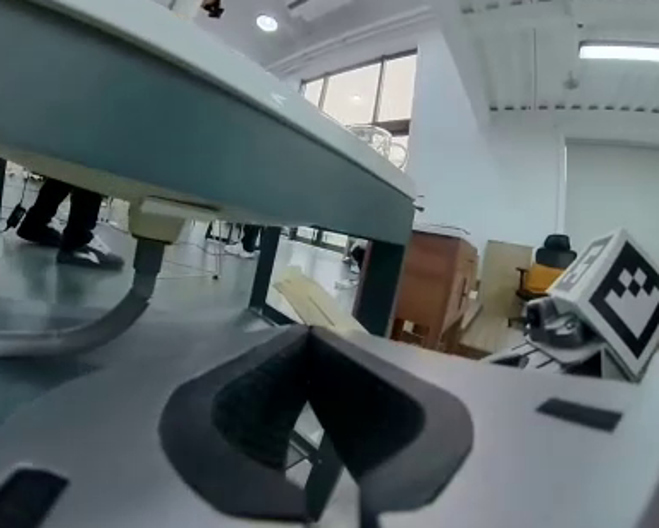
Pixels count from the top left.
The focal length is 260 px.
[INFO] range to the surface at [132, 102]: 4.1 in
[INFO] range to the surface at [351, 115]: 181.5 in
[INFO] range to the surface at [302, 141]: 8.3 in
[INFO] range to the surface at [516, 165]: 116.1 in
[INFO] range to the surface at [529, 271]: 109.3 in
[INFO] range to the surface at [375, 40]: 158.8 in
